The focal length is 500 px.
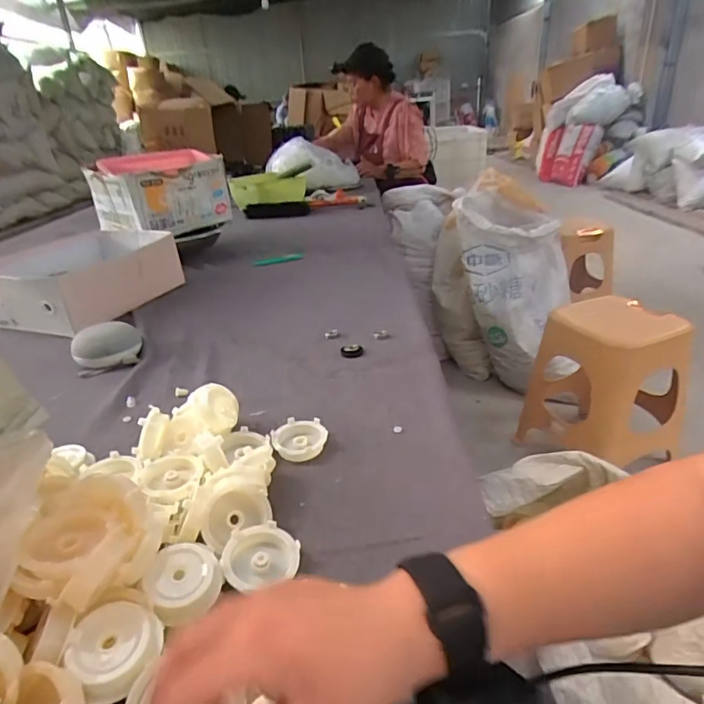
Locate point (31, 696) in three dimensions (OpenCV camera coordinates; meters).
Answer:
(-0.178, 0.192, 0.279)

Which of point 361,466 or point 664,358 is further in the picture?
point 664,358

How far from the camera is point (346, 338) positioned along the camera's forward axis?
0.80 metres

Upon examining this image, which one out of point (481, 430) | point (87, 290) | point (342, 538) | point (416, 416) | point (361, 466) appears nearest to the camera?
point (342, 538)

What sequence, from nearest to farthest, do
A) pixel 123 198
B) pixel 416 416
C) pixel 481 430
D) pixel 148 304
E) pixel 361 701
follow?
pixel 361 701
pixel 416 416
pixel 148 304
pixel 123 198
pixel 481 430

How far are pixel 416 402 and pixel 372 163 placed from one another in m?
2.33

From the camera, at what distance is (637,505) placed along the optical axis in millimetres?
277

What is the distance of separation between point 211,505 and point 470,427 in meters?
1.52

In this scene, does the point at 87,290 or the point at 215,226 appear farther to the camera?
the point at 215,226

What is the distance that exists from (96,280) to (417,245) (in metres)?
1.59

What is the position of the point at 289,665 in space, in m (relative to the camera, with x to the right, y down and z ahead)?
(-0.026, 0.133, 0.213)

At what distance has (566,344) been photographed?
4.762 feet

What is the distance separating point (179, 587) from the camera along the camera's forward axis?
13.93 inches

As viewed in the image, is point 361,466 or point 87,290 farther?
point 87,290

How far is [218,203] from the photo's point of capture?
1261 millimetres

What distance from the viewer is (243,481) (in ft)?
1.42

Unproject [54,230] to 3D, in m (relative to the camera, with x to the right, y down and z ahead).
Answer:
(-0.964, -0.395, 1.627)

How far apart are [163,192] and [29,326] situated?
42.6cm

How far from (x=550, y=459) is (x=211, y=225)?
99.0cm

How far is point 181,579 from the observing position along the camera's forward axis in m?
0.36

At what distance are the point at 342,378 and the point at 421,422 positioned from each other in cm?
14.1

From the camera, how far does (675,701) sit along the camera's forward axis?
440mm

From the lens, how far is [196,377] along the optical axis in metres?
0.70
